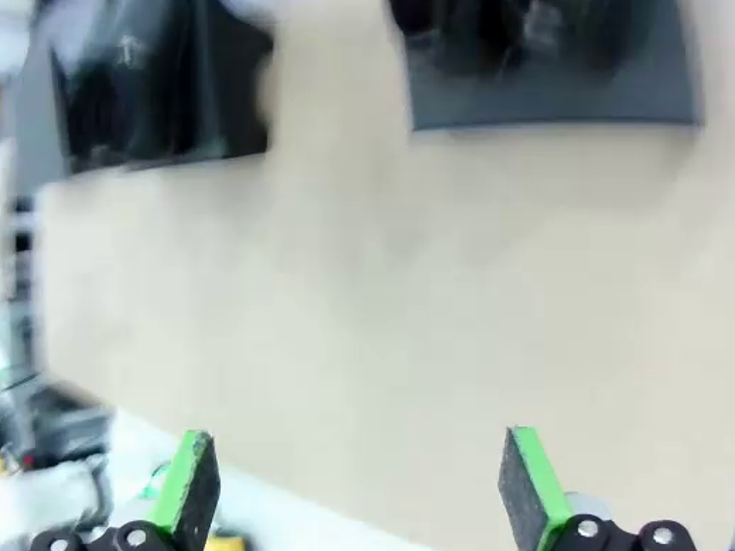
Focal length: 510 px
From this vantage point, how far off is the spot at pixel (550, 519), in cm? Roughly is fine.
Looks like 10 cm.

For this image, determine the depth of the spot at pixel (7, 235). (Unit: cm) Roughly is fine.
162 cm.

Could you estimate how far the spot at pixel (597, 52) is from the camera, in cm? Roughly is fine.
29 cm, roughly.

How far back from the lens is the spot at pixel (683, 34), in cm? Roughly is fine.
Close to 26 cm.

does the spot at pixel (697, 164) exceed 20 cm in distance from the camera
Yes

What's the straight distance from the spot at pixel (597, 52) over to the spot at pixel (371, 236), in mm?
~266 mm

